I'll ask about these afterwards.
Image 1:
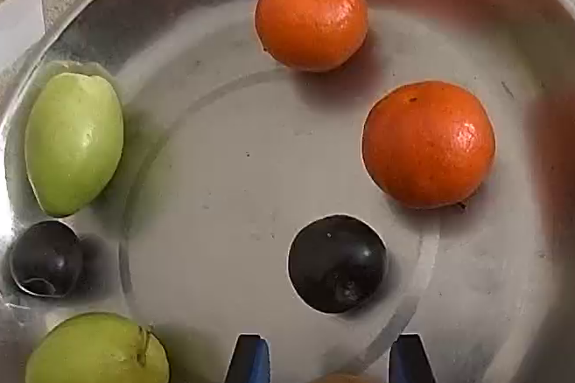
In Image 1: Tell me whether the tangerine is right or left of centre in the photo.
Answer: right
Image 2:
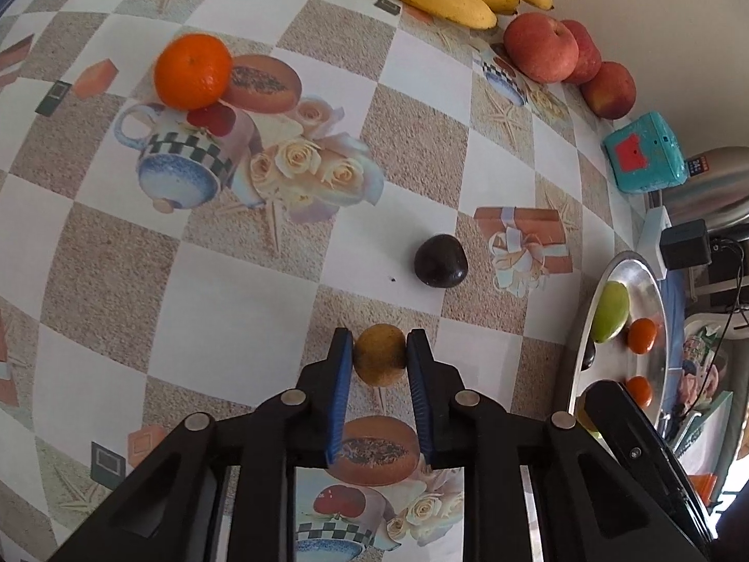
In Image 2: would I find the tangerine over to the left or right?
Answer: left
